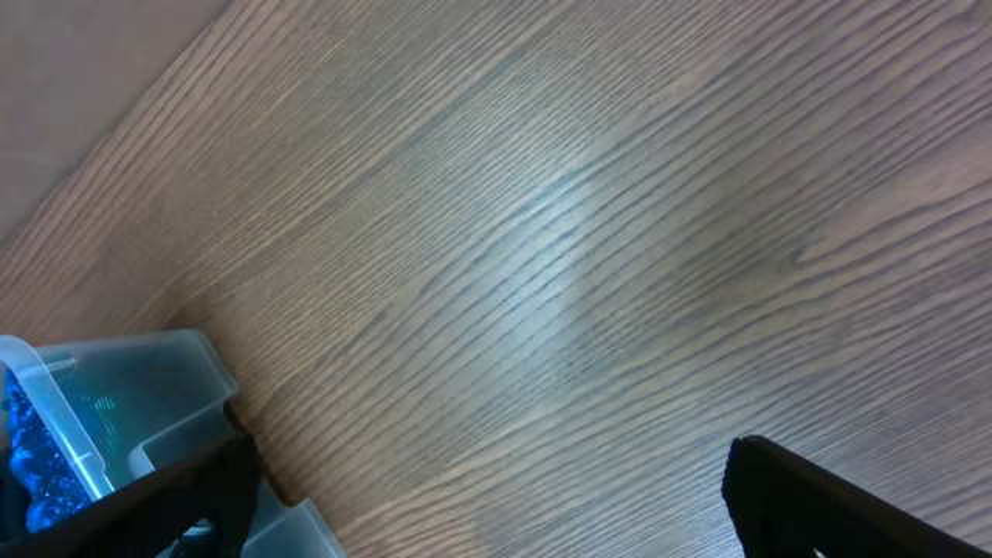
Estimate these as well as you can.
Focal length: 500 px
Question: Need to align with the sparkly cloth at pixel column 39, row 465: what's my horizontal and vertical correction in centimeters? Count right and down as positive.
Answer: [-27.6, +15.9]

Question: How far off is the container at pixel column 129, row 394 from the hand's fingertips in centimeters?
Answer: 34.0

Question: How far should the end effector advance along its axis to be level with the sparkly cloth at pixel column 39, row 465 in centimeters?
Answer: 15.4

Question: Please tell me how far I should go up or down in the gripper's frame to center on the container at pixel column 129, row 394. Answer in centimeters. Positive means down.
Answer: +13.7

